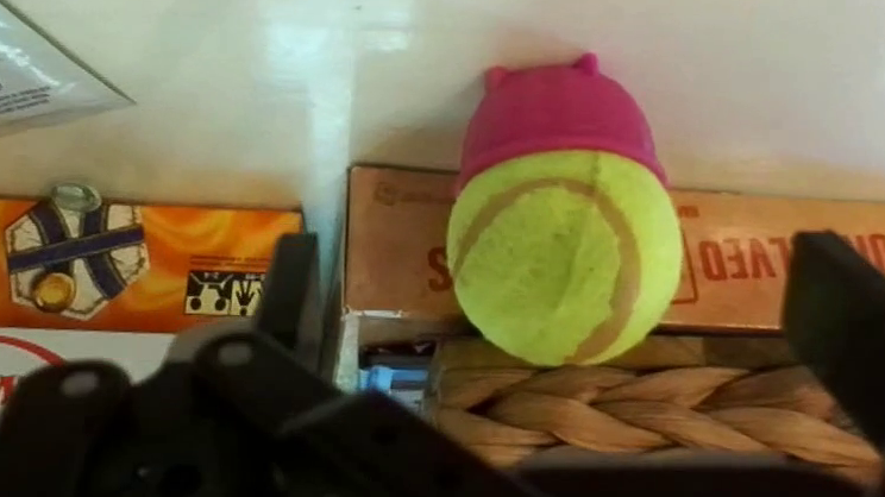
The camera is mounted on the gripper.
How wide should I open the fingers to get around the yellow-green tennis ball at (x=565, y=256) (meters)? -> 0.061 meters
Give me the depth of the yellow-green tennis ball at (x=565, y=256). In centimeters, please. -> 22.1 centimeters
